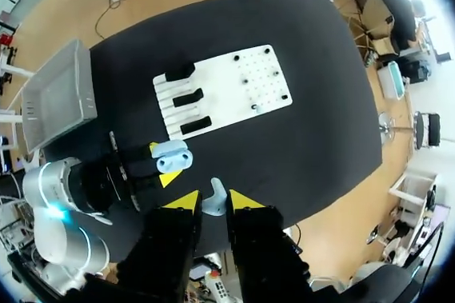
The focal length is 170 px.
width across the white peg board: 15.6 cm
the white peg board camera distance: 36.8 cm
